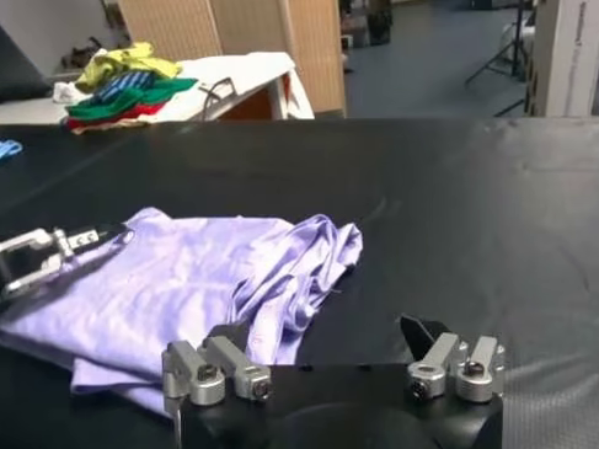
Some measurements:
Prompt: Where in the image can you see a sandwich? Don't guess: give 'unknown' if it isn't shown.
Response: unknown

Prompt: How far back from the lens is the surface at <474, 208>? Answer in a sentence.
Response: I'd estimate 16.2 inches.

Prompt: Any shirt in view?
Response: yep

